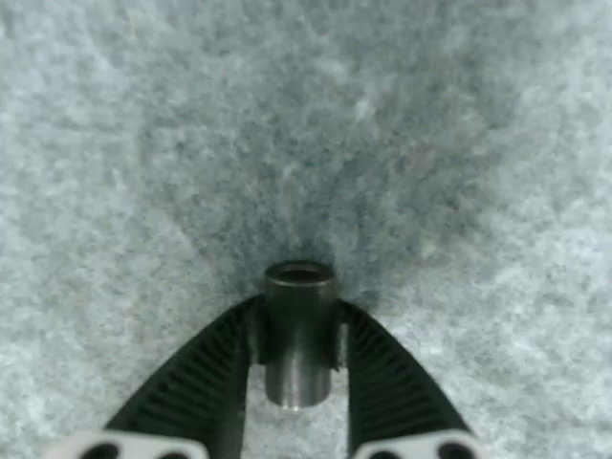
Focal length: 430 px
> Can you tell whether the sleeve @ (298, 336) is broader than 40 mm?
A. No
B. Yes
A.
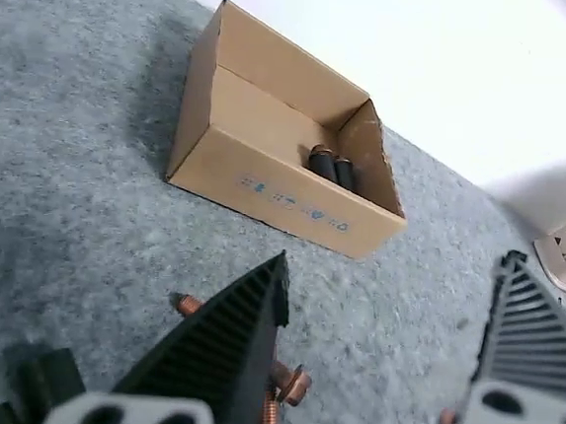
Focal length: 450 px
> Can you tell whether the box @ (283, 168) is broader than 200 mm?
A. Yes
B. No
B.
